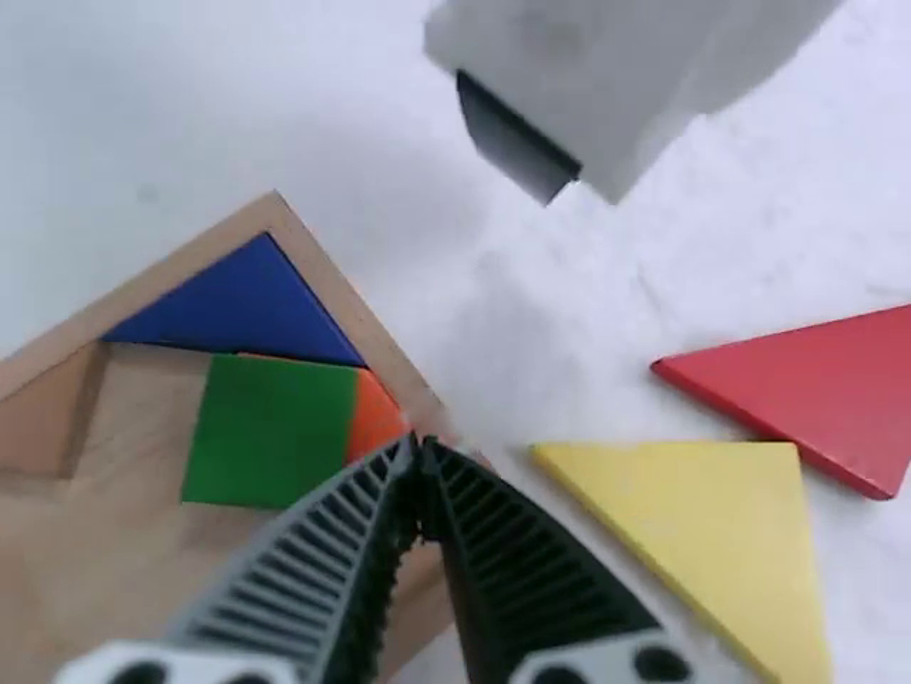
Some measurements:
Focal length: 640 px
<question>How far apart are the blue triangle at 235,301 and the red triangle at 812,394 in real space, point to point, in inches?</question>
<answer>6.1 in</answer>
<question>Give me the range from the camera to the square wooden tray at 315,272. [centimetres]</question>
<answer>17.5 cm</answer>
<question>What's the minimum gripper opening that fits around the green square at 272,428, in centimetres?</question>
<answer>3.6 cm</answer>
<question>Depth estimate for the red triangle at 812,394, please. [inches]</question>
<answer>6.8 in</answer>
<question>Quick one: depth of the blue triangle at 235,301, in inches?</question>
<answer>6.7 in</answer>
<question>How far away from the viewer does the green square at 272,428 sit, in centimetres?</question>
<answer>15.2 cm</answer>
